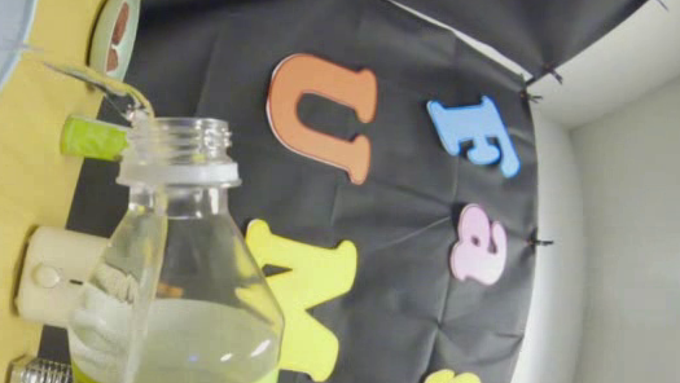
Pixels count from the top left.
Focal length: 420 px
point (350, 243) range from camera (cm)	95.5
point (425, 219) depth (cm)	108.7
point (143, 245) camera range (cm)	9.1
depth reading for point (245, 60) (cm)	89.5
measured depth of point (478, 27) (cm)	122.1
foreground pick, point (298, 278) vs point (144, 142)	point (144, 142)
